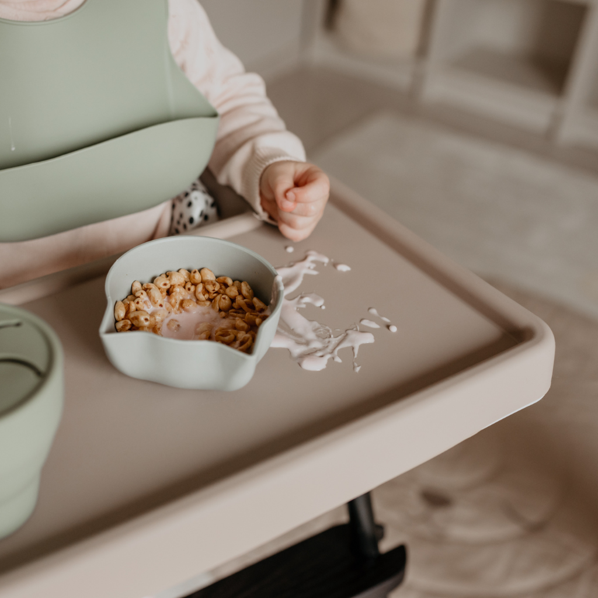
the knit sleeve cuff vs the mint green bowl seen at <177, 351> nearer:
the mint green bowl
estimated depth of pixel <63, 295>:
653 mm
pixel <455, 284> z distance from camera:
668 mm
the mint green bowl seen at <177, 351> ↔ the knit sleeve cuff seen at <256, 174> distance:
244 mm
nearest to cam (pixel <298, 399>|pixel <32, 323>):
pixel <32, 323>
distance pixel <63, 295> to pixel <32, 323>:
154 mm
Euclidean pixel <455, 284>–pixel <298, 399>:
157 mm
